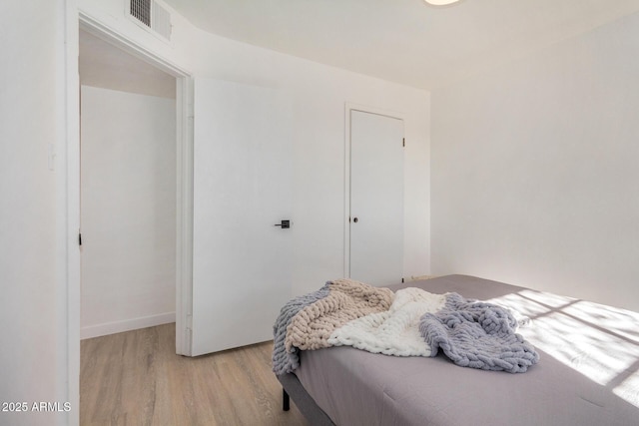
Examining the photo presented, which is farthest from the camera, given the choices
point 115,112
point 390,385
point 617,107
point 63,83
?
point 115,112

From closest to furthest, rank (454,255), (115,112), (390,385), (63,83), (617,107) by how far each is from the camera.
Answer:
(390,385) → (63,83) → (617,107) → (115,112) → (454,255)

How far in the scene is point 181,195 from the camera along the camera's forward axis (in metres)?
2.34

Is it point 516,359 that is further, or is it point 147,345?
point 147,345

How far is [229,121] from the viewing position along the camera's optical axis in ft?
7.70

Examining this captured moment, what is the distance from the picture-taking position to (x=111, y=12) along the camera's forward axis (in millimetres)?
1640

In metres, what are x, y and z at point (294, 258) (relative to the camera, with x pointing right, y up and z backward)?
(-0.23, -0.42, -2.80)

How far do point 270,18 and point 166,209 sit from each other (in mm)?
1957

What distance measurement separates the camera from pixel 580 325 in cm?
135

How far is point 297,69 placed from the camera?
281cm

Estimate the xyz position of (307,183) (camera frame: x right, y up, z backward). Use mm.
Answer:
(-117, 280, -2867)

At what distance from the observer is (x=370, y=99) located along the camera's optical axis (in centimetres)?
326

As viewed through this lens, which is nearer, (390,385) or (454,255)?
(390,385)

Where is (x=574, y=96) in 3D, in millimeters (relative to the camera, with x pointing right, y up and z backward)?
(1996, 914, -2400)

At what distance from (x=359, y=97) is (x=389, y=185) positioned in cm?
98

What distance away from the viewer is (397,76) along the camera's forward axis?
3.24m

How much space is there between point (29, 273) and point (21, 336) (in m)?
0.21

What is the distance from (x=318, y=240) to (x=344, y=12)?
73.1 inches

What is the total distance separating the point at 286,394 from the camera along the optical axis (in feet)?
5.43

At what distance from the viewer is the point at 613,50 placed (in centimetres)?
220

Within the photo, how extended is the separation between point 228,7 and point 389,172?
2136mm

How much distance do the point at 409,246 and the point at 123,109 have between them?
323 cm

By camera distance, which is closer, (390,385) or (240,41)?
(390,385)
